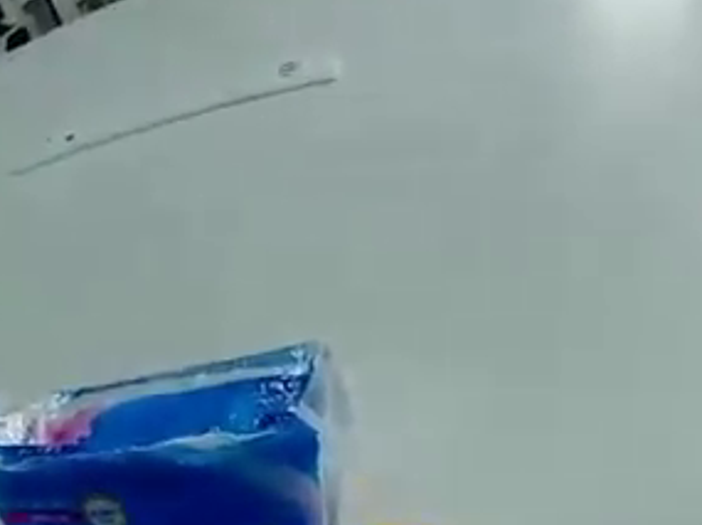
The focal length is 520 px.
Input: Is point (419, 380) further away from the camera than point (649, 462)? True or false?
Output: True.
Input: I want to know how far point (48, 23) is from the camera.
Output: 291.6cm.
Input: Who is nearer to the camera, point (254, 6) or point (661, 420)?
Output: Point (661, 420).
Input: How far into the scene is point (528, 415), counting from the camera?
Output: 18.2cm.
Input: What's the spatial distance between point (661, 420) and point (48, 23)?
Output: 392.7cm.
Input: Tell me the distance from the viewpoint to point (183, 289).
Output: 26.3cm.
